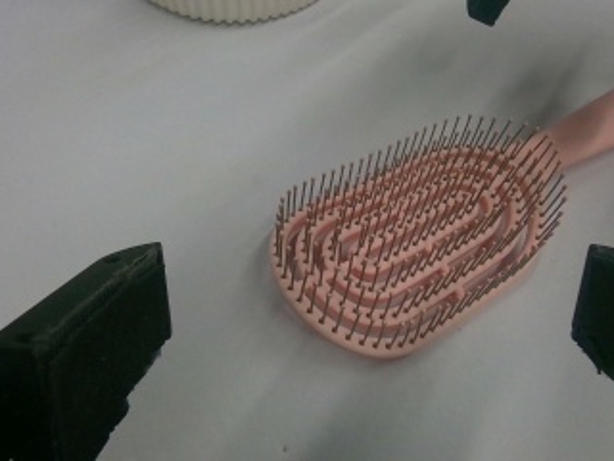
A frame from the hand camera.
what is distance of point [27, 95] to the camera 0.214 m
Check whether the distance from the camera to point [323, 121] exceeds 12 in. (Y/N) N
